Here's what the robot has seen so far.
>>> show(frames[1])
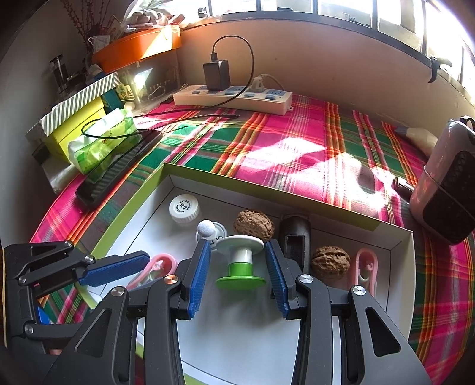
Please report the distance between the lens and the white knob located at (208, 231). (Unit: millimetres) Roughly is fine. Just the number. 123
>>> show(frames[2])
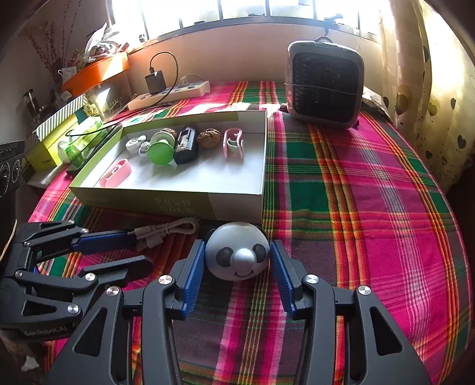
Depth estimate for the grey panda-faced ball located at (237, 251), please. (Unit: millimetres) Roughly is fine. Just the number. 107
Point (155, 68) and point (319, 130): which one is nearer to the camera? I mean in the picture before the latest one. point (319, 130)
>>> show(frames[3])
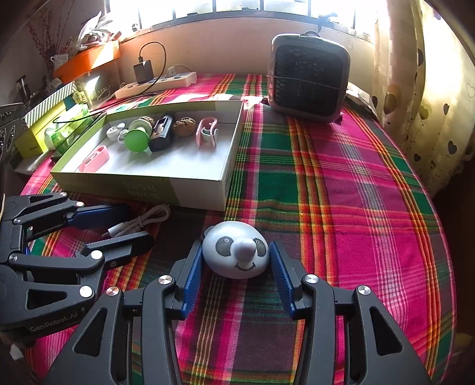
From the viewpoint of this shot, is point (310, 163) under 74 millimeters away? No.
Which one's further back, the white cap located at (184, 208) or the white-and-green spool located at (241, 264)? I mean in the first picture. white cap
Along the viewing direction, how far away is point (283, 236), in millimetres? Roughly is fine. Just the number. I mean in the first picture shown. 125
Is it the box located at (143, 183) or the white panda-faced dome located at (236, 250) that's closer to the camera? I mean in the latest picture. white panda-faced dome
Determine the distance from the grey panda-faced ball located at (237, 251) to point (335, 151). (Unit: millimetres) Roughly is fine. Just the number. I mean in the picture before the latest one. 184
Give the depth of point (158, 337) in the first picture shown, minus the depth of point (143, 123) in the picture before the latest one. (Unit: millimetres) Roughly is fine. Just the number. -201
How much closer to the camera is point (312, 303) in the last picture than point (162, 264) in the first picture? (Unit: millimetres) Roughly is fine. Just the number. 60
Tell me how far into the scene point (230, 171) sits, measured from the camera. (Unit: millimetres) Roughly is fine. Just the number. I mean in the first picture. 201
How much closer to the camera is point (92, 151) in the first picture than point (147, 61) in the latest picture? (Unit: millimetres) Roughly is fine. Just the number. 132
